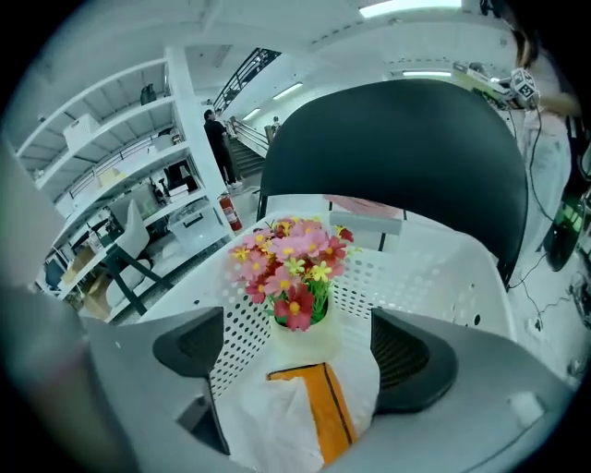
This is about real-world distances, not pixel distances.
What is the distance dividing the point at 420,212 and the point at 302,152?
20.4 centimetres

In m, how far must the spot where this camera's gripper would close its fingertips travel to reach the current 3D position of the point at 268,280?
0.03

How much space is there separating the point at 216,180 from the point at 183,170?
20.89 inches

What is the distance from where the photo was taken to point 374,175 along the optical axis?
0.509 ft

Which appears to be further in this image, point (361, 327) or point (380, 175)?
point (361, 327)

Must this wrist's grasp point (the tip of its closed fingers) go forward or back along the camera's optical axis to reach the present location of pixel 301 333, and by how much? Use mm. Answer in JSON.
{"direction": "forward", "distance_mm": 39}

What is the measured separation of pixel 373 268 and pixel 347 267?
0.115ft

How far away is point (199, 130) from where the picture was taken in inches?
41.04

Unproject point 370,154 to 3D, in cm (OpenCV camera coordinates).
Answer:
(9.7, -11.0, 15.1)

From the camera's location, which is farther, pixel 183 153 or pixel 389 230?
pixel 183 153

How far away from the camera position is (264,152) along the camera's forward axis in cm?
412.7

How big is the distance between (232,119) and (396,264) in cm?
645.5

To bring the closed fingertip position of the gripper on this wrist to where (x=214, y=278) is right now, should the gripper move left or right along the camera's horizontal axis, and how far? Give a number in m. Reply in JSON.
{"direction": "left", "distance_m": 0.084}

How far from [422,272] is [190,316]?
0.21 meters

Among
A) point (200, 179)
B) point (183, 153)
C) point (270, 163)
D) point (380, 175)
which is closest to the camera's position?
point (380, 175)

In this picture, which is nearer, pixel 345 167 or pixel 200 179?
pixel 345 167

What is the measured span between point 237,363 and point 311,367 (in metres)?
0.12

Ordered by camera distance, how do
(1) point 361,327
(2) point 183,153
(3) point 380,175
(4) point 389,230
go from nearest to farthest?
(4) point 389,230 < (3) point 380,175 < (1) point 361,327 < (2) point 183,153

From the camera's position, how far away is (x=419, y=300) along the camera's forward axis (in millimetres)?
137

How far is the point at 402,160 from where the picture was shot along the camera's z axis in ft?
0.41

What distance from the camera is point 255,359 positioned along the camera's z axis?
0.662ft

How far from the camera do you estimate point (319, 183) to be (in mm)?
217

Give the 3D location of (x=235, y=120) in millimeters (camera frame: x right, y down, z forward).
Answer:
(-2261, -4493, 4038)

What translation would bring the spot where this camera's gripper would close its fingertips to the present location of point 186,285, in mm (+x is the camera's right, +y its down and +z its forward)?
(-104, -6, 11)

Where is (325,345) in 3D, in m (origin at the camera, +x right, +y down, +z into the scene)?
(0.039, 0.137, 0.154)

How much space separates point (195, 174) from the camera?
1296 millimetres

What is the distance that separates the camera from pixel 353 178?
177mm
